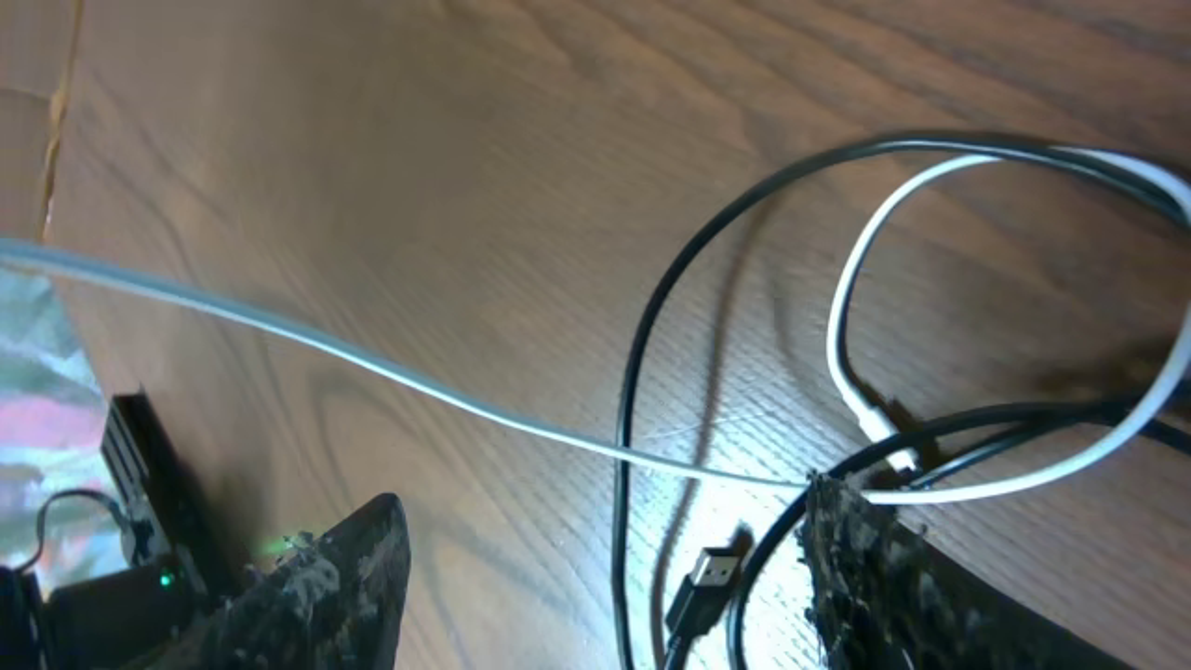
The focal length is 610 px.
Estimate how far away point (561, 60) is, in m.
0.242
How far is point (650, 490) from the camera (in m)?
0.218
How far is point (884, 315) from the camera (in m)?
0.172
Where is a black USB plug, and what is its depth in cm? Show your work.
Pixel: (704, 592)
Edge pixels: (676, 598), (716, 618)
Apparent span = sqrt((716 - 676)**2 + (618 - 598)**2) = 45 px
Physical span ~ 1.5 cm
Depth = focal length * physical span / apparent span = 610 * 1.5 / 45 = 20.3 cm
